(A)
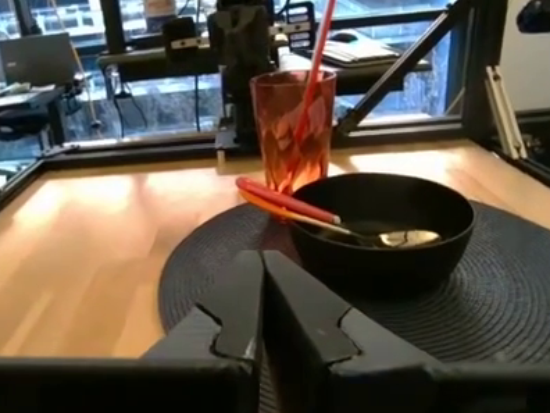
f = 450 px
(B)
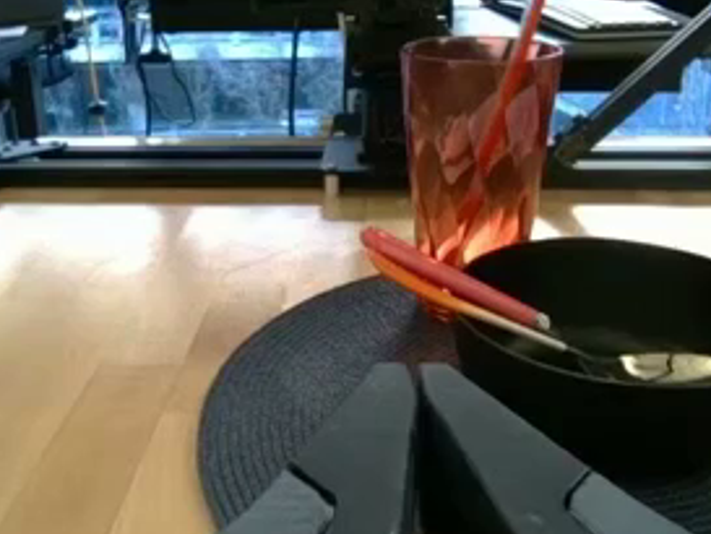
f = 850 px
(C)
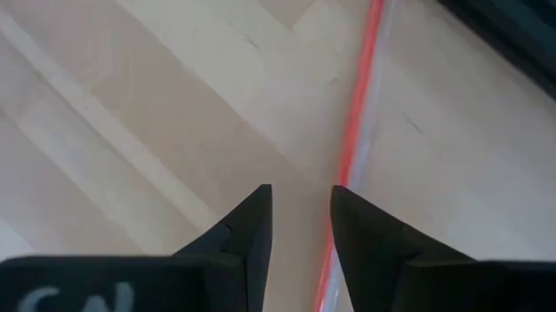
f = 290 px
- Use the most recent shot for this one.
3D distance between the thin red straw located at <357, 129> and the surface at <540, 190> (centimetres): 7.8
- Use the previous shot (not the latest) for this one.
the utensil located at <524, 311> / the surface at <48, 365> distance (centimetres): 25.9
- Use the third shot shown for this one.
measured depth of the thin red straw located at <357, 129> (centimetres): 12.8
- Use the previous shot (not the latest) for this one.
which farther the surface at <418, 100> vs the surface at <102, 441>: surface at <418, 100>
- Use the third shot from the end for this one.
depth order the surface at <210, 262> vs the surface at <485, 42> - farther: surface at <485, 42>
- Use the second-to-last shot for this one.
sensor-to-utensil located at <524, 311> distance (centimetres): 40.8
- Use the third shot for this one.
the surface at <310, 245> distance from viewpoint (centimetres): 13.4
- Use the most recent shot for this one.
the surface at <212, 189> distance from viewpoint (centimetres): 14.0
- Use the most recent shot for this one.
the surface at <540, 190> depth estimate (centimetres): 11.9
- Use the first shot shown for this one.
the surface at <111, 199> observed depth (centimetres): 59.9
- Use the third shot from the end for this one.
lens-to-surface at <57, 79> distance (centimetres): 211.5
